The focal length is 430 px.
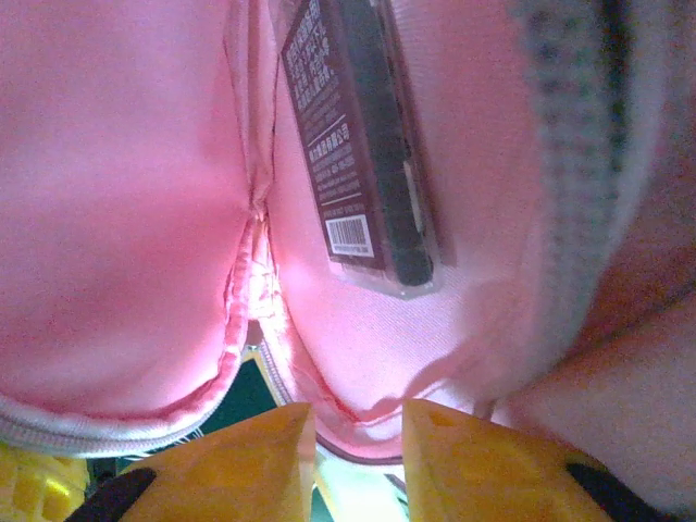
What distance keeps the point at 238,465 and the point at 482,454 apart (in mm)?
40

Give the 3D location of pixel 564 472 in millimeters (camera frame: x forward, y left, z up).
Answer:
(61, -31, -30)

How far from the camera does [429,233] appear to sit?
0.306ft

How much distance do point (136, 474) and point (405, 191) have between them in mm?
70

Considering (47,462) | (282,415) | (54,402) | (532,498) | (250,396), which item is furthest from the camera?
(250,396)

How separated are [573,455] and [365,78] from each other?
0.078 meters

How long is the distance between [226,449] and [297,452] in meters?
0.012

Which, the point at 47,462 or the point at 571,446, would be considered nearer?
the point at 571,446

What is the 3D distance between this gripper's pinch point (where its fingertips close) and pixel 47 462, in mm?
86

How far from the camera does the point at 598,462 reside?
64 mm

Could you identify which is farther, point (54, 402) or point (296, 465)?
point (54, 402)

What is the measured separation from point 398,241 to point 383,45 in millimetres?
41

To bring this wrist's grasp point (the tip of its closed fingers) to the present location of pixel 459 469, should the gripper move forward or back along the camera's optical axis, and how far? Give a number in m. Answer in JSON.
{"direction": "back", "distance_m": 0.030}

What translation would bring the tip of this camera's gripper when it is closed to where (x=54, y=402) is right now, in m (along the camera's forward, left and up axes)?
(0.040, 0.093, -0.008)

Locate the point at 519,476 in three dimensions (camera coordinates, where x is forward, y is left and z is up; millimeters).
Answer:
(61, -24, -30)

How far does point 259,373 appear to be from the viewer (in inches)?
29.27

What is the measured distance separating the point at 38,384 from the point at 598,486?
0.148 m

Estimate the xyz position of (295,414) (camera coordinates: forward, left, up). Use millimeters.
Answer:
(82, 10, -29)

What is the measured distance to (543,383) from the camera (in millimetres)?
76

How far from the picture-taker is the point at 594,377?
66mm

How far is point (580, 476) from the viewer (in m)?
0.060

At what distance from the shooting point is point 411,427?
78mm

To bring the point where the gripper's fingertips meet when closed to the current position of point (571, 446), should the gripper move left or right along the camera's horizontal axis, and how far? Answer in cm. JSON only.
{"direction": "right", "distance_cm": 3.5}

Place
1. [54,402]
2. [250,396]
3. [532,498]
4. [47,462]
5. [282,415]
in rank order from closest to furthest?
[532,498], [282,415], [47,462], [54,402], [250,396]

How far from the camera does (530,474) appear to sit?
61 millimetres

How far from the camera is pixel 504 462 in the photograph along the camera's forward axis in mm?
65
